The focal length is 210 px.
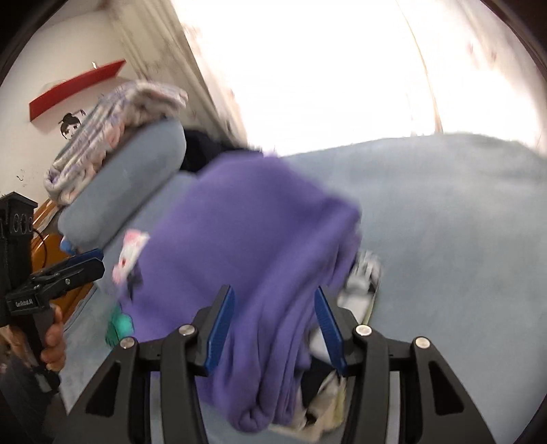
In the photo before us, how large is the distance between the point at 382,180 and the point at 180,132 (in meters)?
0.688

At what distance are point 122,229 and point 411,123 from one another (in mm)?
1166

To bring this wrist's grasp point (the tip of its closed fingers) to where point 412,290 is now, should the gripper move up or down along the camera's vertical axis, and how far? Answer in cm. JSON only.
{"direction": "down", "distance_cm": 3.8}

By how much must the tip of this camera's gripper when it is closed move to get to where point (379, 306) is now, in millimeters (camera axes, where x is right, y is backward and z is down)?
(137, -114, 56)

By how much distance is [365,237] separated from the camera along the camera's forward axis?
343 mm

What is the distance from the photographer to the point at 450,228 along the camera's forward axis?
26.7cm

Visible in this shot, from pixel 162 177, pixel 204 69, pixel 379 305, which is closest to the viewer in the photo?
pixel 379 305

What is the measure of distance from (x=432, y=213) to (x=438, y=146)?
1.175ft

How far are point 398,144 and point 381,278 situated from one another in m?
0.533

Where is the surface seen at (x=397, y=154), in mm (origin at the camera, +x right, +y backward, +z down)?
(365, -516, -243)

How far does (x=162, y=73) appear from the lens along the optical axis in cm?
75.9

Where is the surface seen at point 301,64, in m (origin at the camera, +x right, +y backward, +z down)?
(0.117, -0.707, -0.773)

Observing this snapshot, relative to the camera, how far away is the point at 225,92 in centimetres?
86.7

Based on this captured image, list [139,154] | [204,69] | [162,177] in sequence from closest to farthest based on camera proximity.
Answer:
[139,154], [162,177], [204,69]

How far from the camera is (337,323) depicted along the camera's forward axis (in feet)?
0.253

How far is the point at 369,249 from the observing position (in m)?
0.321

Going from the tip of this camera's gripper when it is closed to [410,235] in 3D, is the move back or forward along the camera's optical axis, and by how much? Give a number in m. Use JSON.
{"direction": "forward", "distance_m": 0.174}

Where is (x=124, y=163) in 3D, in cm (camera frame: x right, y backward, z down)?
(-44.3, -47.4, -21.5)

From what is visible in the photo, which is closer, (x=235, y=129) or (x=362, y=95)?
(x=362, y=95)

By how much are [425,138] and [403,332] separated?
2.175 ft

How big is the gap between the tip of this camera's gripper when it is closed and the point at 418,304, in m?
0.209

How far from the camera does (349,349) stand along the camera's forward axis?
0.065 m

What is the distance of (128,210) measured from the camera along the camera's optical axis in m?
0.512

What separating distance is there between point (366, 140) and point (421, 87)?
407 millimetres

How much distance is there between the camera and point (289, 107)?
0.874 meters

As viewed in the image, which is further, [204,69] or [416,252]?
[204,69]

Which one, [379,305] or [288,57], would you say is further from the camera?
[288,57]
